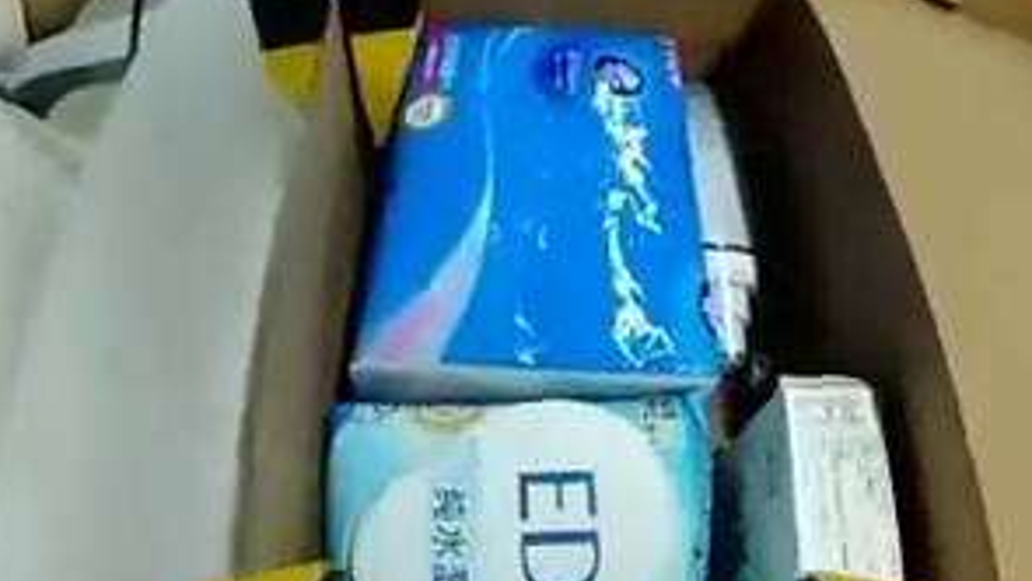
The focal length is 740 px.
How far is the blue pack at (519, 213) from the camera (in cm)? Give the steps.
Real span ≈ 9.2 cm
Edge pixels: (383, 213), (697, 213)
Span in the image = 697 - 383 = 314 px
Depth = focal length × real span / span in the image = 740 × 9.2 / 314 = 21.7 cm
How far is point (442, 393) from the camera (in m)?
0.184
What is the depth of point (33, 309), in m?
0.247
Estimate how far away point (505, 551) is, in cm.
15.2
